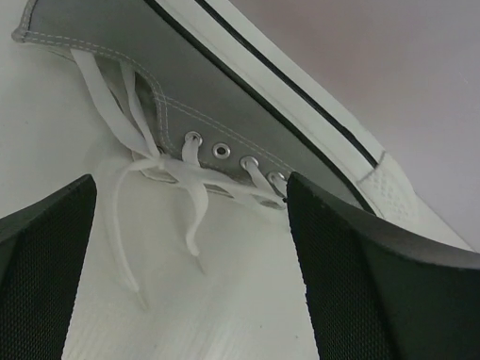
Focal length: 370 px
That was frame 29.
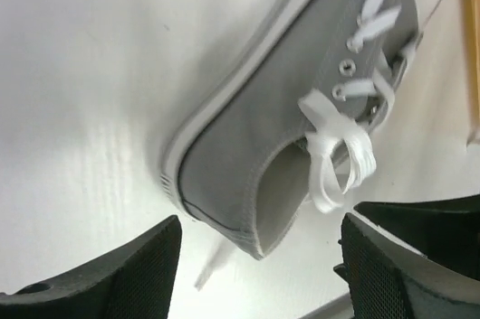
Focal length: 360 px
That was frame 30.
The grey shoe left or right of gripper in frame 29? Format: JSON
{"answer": "left"}

